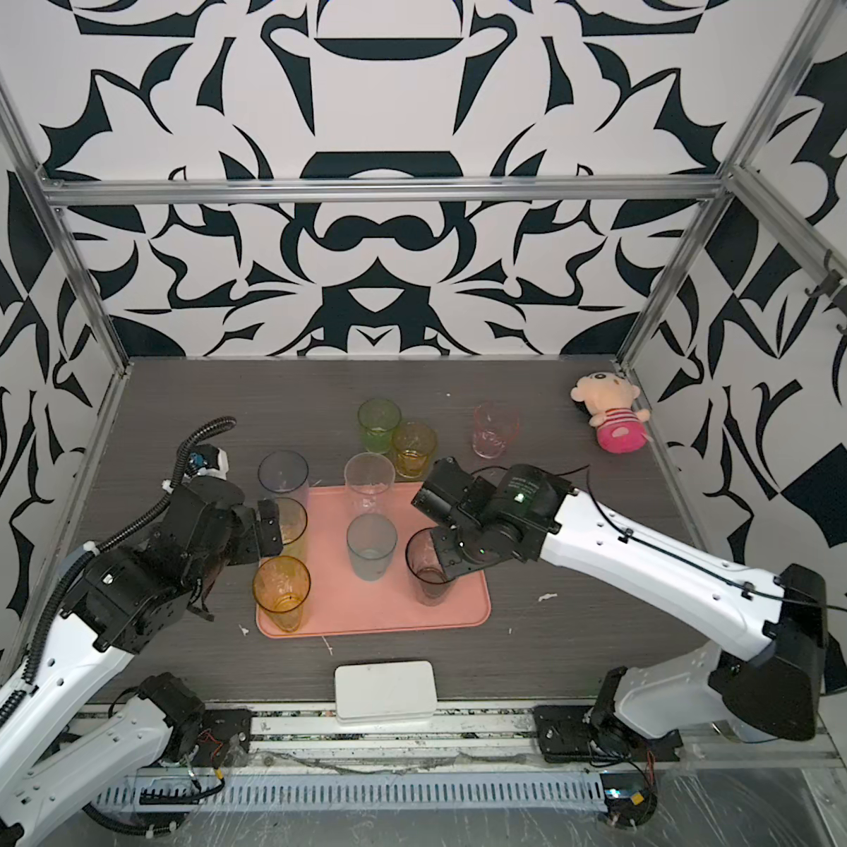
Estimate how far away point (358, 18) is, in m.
0.78
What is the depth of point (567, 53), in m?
0.81
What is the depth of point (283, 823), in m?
0.69
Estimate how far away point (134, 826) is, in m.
0.68
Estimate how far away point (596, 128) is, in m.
0.90
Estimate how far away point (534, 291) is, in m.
1.16
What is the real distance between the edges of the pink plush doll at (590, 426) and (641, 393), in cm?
13.9
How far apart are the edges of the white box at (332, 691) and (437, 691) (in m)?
0.15
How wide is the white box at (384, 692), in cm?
7.7
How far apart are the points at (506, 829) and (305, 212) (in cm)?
101.0
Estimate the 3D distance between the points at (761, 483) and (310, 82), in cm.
97.5
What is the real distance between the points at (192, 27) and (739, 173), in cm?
90.9
